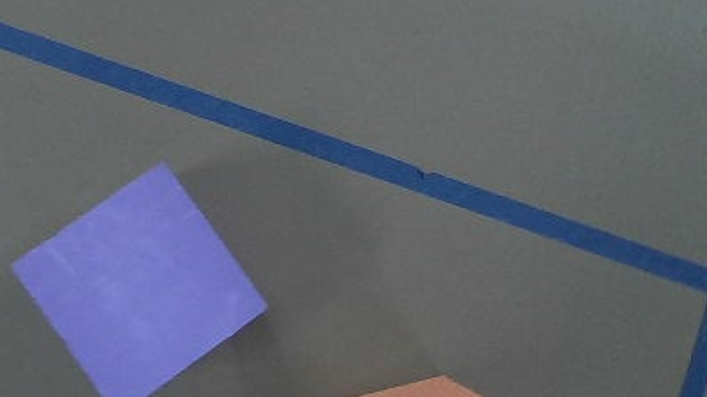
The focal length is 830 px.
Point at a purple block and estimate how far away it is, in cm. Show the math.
Pixel: (138, 282)
Endpoints: (87, 213), (193, 363)
Size in pixels = sqrt((193 - 87)**2 + (363 - 213)**2) = 184 px
True size ~ 5.9 cm
Distance from the camera = focal length * true size / size in pixels = 830 * 5.9 / 184 = 26.6 cm
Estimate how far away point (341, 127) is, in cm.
33.3
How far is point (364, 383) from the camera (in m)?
0.329
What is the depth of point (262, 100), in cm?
33.2
